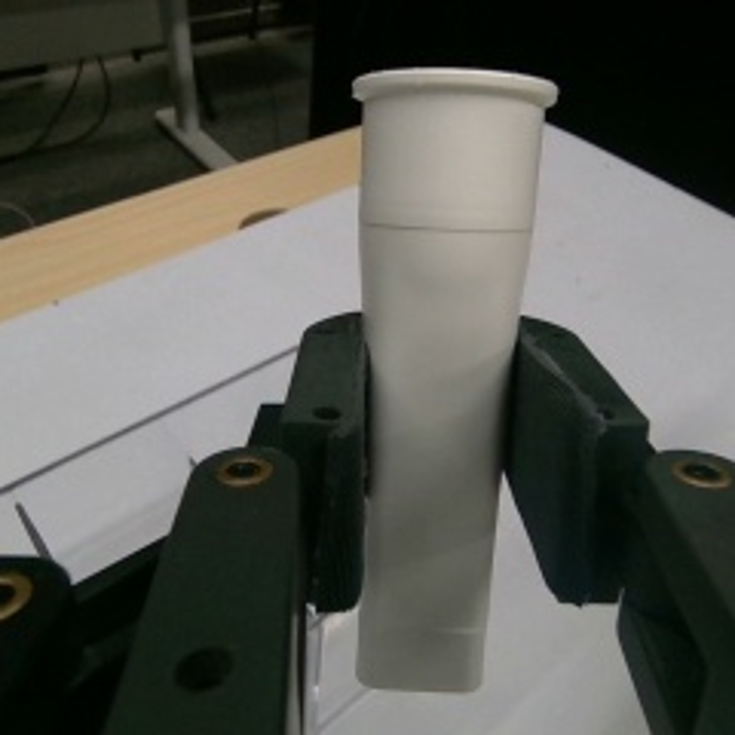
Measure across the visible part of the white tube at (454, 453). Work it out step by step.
Physical size ≈ 9.2 cm
Opposite edges: (454, 68), (454, 690)
Apparent size = 690 - 68 = 622 px
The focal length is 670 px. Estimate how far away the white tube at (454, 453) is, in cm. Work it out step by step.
Depth = focal length × physical size / apparent size = 670 × 9.2 / 622 = 9.9 cm
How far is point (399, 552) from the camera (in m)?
0.10
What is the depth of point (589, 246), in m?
0.41
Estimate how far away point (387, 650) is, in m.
0.10
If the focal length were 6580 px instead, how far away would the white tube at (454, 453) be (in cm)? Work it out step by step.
Depth = focal length × physical size / apparent size = 6580 × 9.2 / 622 = 97.3 cm
